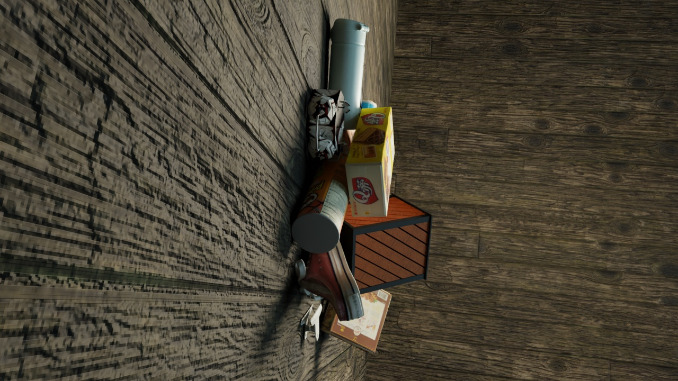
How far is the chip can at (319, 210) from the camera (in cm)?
83.1
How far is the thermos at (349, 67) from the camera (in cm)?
94.1
